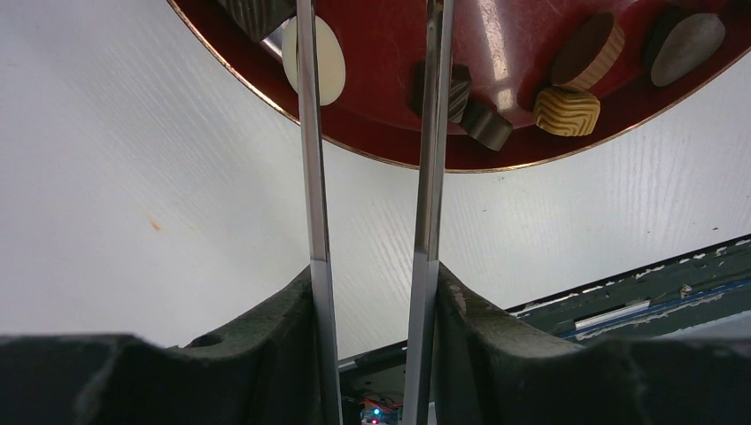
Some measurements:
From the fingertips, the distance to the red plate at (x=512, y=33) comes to 0.132 m.
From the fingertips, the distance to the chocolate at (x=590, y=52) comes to 0.139 m.
